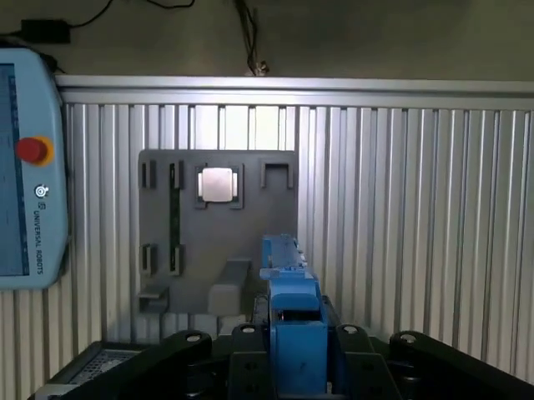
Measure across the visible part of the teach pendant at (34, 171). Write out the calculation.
True size ≈ 29.1 cm
Edges: (34, 52), (34, 288)
Apparent size = 288 − 52 = 236 px
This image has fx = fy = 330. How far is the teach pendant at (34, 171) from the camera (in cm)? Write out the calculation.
Distance = focal length × true size ÷ apparent size = 330 × 29.1 ÷ 236 = 40.7 cm
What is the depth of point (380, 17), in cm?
121.8
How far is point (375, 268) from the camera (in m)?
0.43
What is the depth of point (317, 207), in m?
0.43
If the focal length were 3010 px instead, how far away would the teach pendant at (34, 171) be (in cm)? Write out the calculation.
Distance = focal length × true size ÷ apparent size = 3010 × 29.1 ÷ 236 = 371.1 cm
